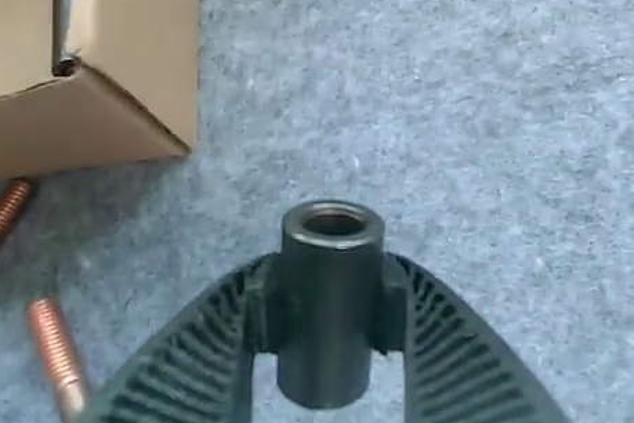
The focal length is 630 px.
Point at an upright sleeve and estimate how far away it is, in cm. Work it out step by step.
Pixel: (326, 351)
Edge pixels: (319, 408), (328, 201)
Size in the image = √((328 − 319)² + (408 − 201)²) = 207 px
Actual size ≈ 3.9 cm
Distance = focal length × actual size ÷ size in the image = 630 × 3.9 ÷ 207 = 11.9 cm
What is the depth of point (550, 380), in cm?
16.9
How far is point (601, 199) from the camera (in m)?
0.183
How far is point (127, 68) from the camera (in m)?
0.166
